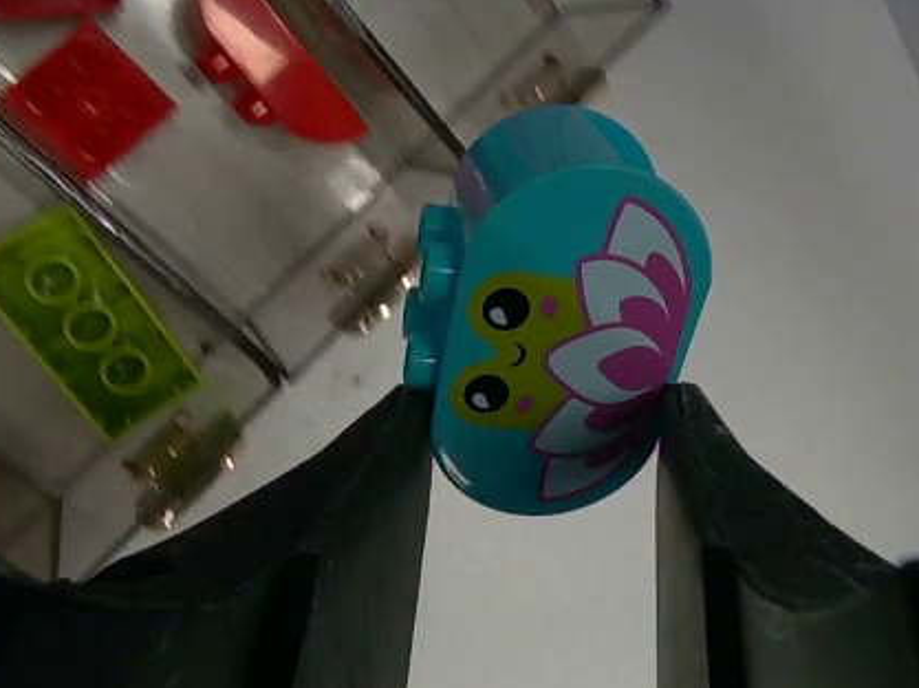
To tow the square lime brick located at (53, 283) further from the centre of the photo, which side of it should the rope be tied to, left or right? left
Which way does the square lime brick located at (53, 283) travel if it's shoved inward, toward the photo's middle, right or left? right
